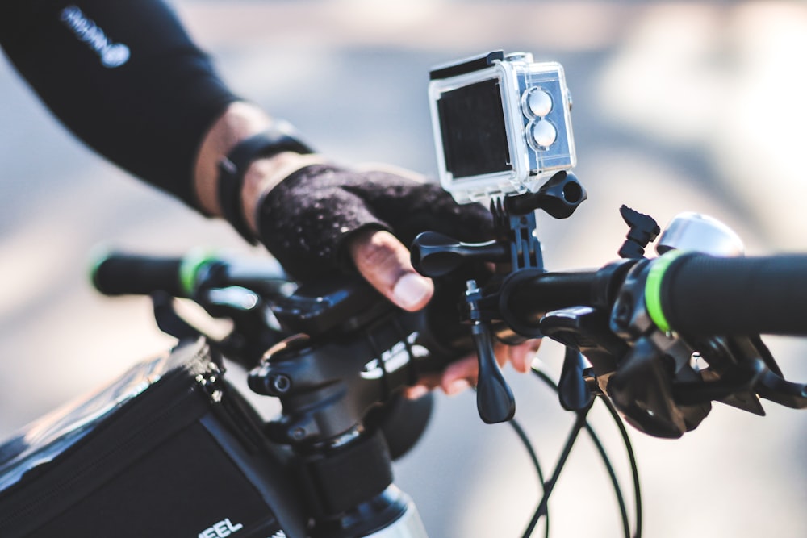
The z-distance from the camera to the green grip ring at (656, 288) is 22.8 in.
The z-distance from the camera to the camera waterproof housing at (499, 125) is 27.1 in.
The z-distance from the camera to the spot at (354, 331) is 30.6 in.
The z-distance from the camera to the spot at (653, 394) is 23.2 in.
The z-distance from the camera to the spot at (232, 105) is 38.2 in.
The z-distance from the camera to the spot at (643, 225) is 26.5 in.
